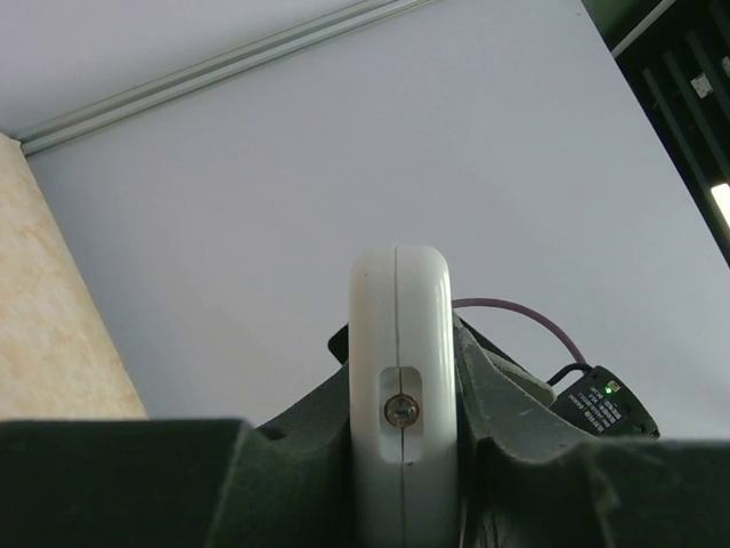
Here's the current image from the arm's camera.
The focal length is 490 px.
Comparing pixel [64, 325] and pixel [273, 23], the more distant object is pixel [273, 23].
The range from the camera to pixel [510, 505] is 59 mm.
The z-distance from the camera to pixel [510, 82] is 831 mm.
